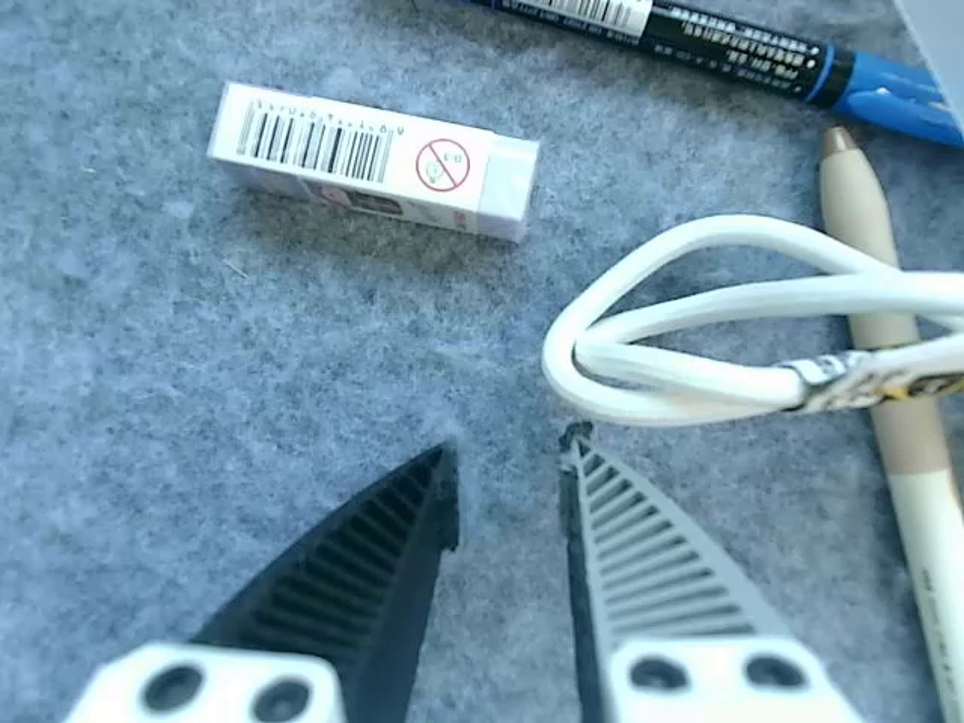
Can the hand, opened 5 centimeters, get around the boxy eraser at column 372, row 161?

yes

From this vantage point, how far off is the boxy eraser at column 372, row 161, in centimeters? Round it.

12 centimeters

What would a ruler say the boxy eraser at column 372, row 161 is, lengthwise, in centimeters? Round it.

6 centimeters

